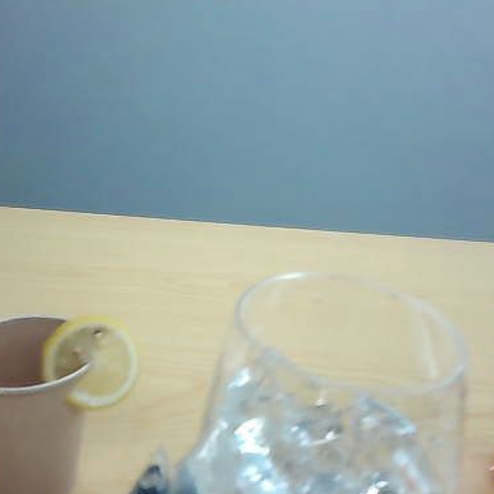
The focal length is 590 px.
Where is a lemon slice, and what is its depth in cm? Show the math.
Position in the image: (96, 341)
Edge pixels: (57, 328), (124, 395)
Apparent span = sqrt((124 - 57)^2 + (395 - 328)^2) = 95 px
Real span ≈ 5.2 cm
Depth = focal length * real span / apparent span = 590 * 5.2 / 95 = 32.3 cm
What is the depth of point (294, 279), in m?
0.652
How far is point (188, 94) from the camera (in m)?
1.689
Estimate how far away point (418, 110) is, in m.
1.788
